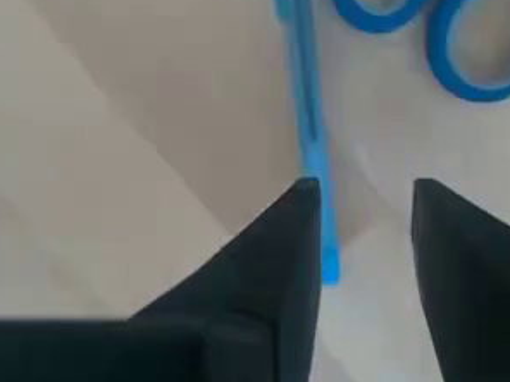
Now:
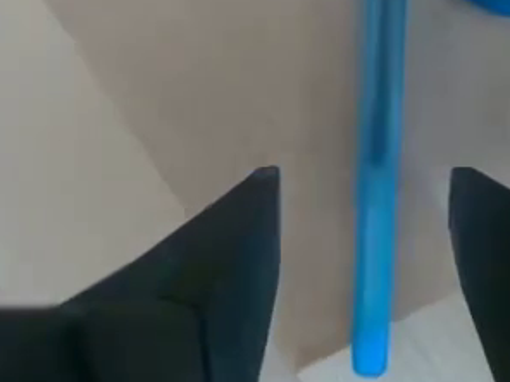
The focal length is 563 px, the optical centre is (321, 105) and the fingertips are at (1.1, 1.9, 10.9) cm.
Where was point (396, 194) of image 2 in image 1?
[328, 159]
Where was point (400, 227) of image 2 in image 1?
[333, 182]
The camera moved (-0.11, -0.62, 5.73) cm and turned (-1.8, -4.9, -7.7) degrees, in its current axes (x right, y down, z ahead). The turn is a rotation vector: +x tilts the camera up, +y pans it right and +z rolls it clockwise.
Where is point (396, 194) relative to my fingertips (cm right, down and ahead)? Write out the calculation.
Same point in image 1: (328, 159)
Lens distortion: small
With the camera's turn undone = (328, 159) rotated by (1.8, 4.9, 7.7) degrees = (370, 145)
Disparity in y = 145 - 194 = -49 px
Pixels from centre = 145 - 105 = 40 px
Depth = (focal length * move down - pixels from centre * move ahead) / disparity = (563 * (-0.62) - 40 * 5.73) / (-49) = (-349.06 - 229.2) / (-49) = -578.26 / (-49) = 11.8 cm
Right of the camera = (x - centre x) * depth / focal length = (396 - 321) * 11.8 / 563 = 1.6 cm
Down from the camera = (y - centre y) * depth / focal length = (194 - 105) * 11.8 / 563 = 1.9 cm
Offset = (right, down, depth) - fingertips = (1.6, 1.9, 11.8) - (1.1, 1.9, 10.9) = (0.5, 0.0, 0.9) cm
Between the fingers? maybe
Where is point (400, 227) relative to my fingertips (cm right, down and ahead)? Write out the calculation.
Same point in image 1: (333, 182)
Lens distortion: small
With the camera's turn undone = (333, 182) rotated by (1.8, 4.9, 7.7) degrees = (372, 169)
Disparity in y = 169 - 227 = -58 px
Pixels from centre = 169 - 105 = 64 px
Depth = (focal length * move down - pixels from centre * move ahead) / disparity = (563 * (-0.62) - 64 * 5.73) / (-58) = (-349.06 - 366.72) / (-58) = -715.78 / (-58) = 12.3 cm
Right of the camera = (x - centre x) * depth / focal length = (400 - 321) * 12.3 / 563 = 1.7 cm
Down from the camera = (y - centre y) * depth / focal length = (227 - 105) * 12.3 / 563 = 2.7 cm
Offset = (right, down, depth) - fingertips = (1.7, 2.7, 12.3) - (1.1, 1.9, 10.9) = (0.6, 0.8, 1.4) cm
Between the fingers? maybe
